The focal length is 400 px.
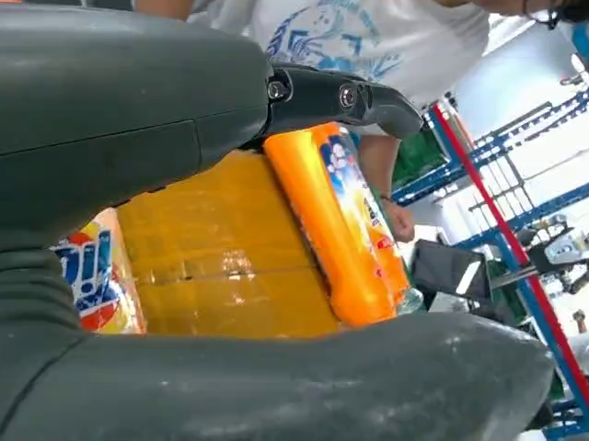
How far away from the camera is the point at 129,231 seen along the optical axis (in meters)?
0.26

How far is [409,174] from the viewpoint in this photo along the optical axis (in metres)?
1.64

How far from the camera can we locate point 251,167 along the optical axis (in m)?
0.40

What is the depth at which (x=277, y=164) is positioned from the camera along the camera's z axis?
396mm

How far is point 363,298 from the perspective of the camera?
14.20 inches
